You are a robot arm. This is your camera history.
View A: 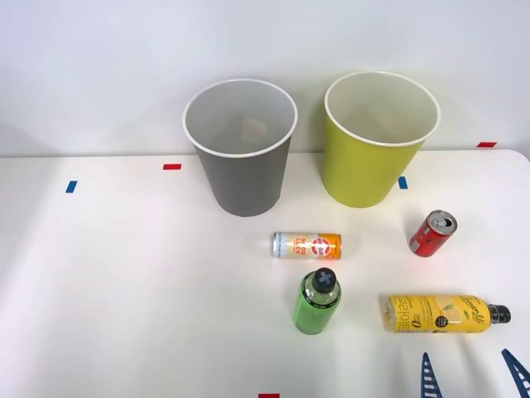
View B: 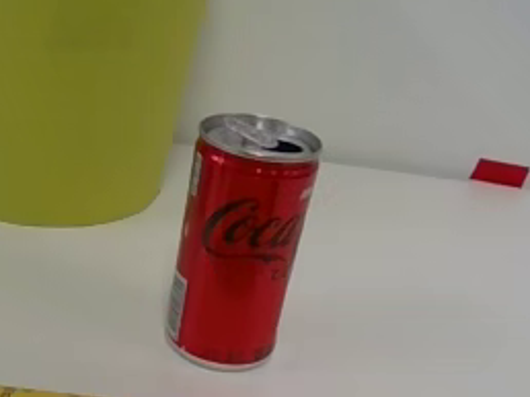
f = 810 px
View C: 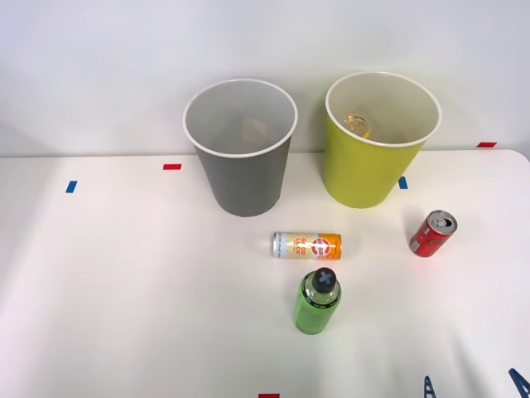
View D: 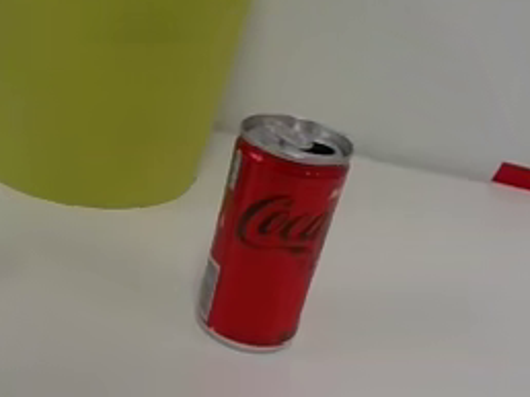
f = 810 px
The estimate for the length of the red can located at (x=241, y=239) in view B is 11.1 centimetres.
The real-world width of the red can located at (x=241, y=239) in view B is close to 5.0 centimetres.
